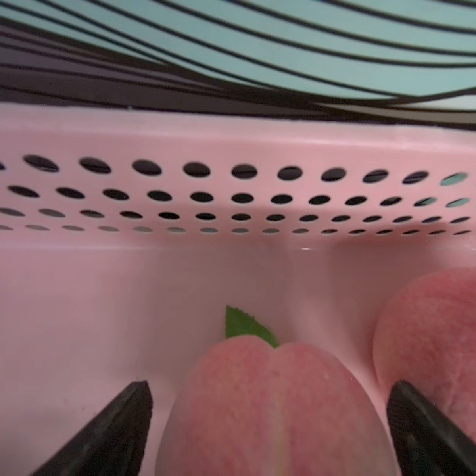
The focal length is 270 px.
Which direction along each gripper axis, and how far, to get the fingertips on the pink basket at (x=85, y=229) (mm)?
left 81; up 40; forward 46
Please estimate the fingertips' distance from the peach at (x=273, y=410). Measure in mm. Digits only.
24
